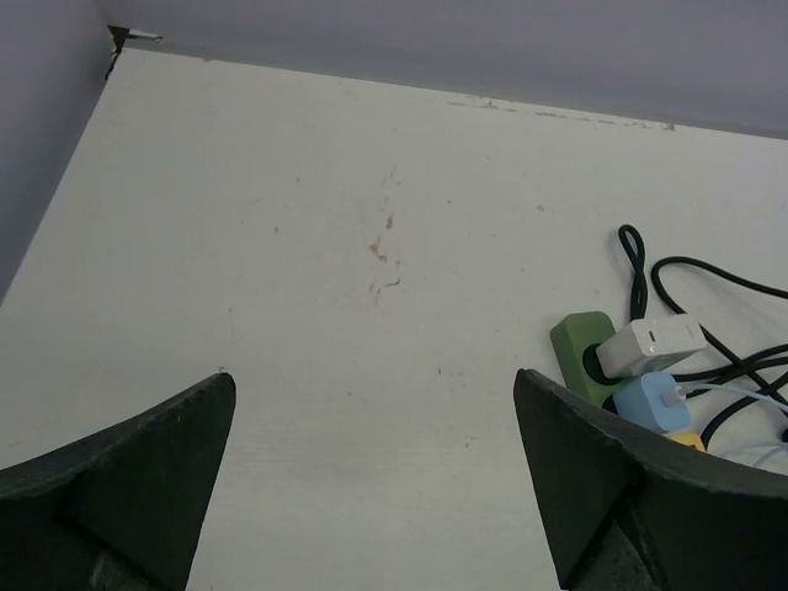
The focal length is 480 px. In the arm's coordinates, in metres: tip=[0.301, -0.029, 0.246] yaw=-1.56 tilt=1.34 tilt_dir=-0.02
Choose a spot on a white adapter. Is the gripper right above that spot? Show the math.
White adapter: at (647, 345)
Where the gripper would land: (350, 482)
Error right in the image: about 0.206 m
Error up in the image: about 0.083 m
Image right, in the arm's axes = (cos(yaw), sin(yaw)) = (cos(-1.56), sin(-1.56)) = (0.011, -1.000)
Image up, in the arm's axes = (-sin(yaw), cos(yaw)) = (1.000, 0.011)
Move = error right * image right + error up * image up = 0.206 * (0.011, -1.000) + 0.083 * (1.000, 0.011) = (0.085, -0.205) m
Goal = tip + move = (0.301, -0.029) + (0.085, -0.205) = (0.386, -0.234) m
Distance to move = sqrt(0.085^2 + (-0.205)^2) = 0.222 m
Lined up (within 0.02 m)? 0.222 >= 0.02, so no
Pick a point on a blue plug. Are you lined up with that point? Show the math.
Blue plug: at (642, 405)
Where the gripper would land: (350, 482)
Error right in the image: about 0.207 m
Error up in the image: about 0.046 m
Image right, in the arm's axes = (cos(yaw), sin(yaw)) = (cos(-1.56), sin(-1.56)) = (0.011, -1.000)
Image up, in the arm's axes = (-sin(yaw), cos(yaw)) = (1.000, 0.011)
Move = error right * image right + error up * image up = 0.207 * (0.011, -1.000) + 0.046 * (1.000, 0.011) = (0.048, -0.206) m
Goal = tip + move = (0.301, -0.029) + (0.048, -0.206) = (0.349, -0.235) m
Distance to move = sqrt(0.048^2 + (-0.206)^2) = 0.212 m
Lined up (within 0.02 m)? 0.212 >= 0.02, so no
